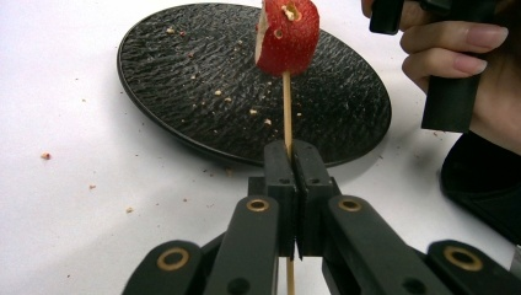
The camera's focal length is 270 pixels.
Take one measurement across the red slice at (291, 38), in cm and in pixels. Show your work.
Real size ≈ 2.2 cm
Endpoints: (257, 38), (317, 38)
Size in the image = 317 − 257 = 60 px
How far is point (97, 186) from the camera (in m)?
0.136
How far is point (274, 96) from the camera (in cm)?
20.5
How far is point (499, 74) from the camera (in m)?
0.148
